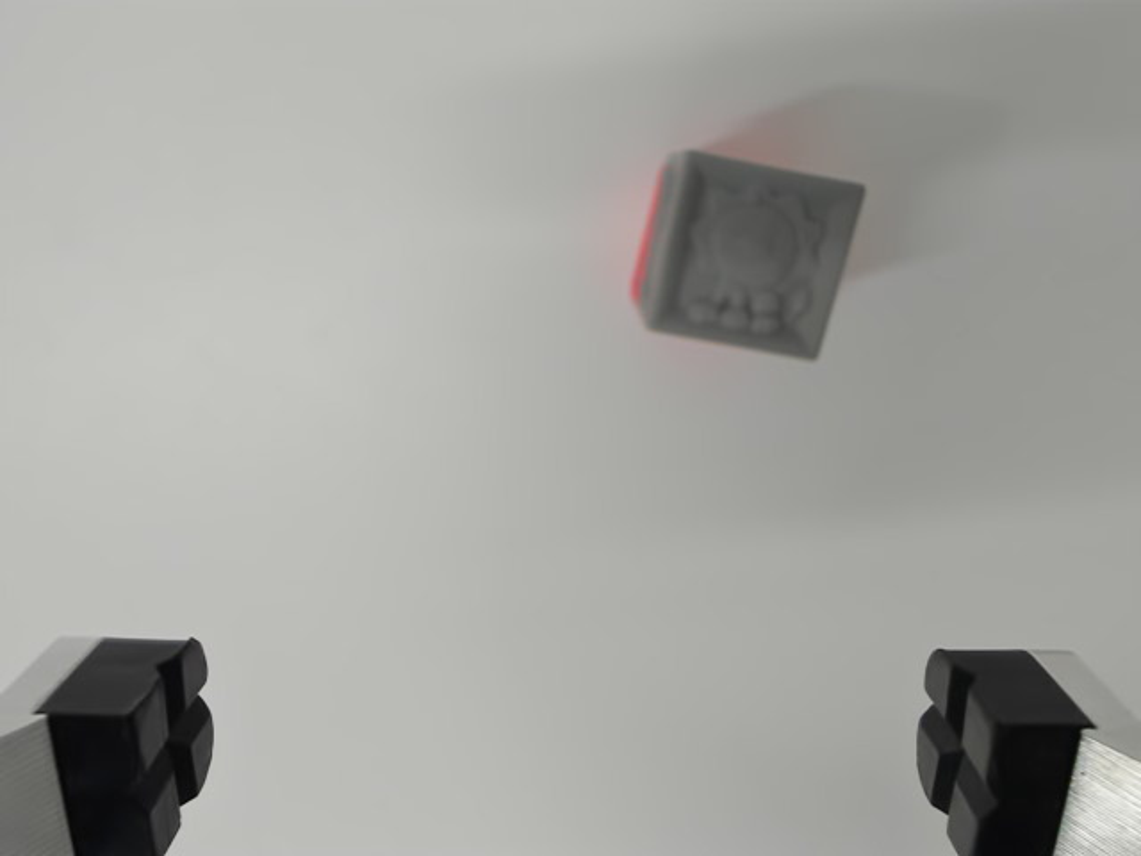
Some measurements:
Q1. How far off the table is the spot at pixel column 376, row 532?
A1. 0.0 cm

